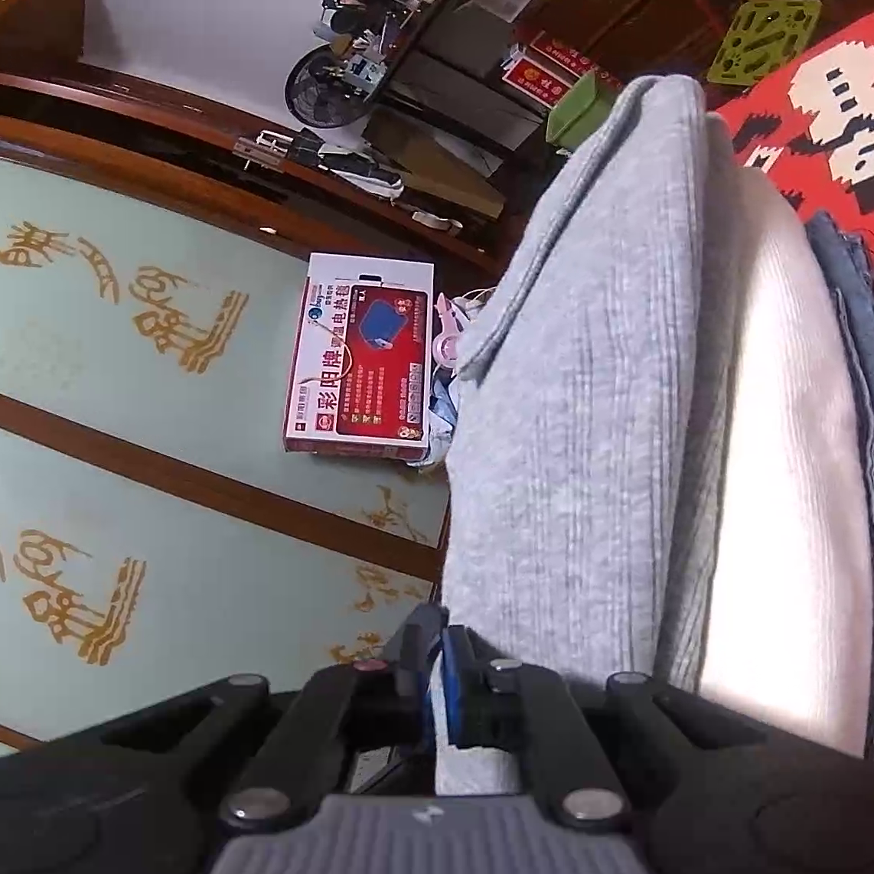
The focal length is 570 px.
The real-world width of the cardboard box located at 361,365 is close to 33.0 centimetres.
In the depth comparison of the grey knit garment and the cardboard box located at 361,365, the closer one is the grey knit garment.
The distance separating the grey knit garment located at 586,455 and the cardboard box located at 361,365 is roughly 123.8 centimetres.
